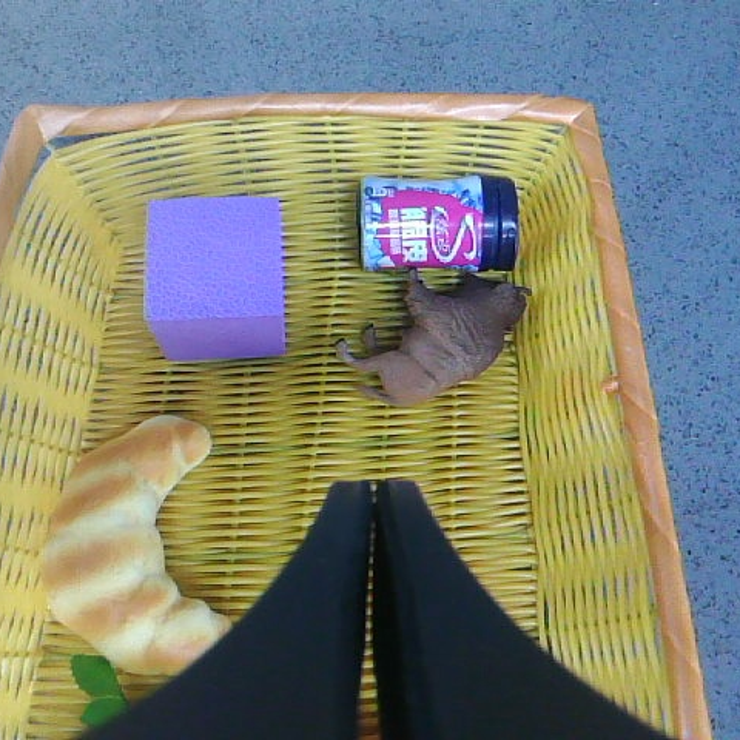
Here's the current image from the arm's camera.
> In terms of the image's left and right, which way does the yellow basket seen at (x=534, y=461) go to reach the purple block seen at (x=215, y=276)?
left
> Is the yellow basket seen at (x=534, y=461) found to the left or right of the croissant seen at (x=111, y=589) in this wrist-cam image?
right
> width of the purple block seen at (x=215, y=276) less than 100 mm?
yes
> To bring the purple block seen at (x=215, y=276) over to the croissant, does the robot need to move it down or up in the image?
down
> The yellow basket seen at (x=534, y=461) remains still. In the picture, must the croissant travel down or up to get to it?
up
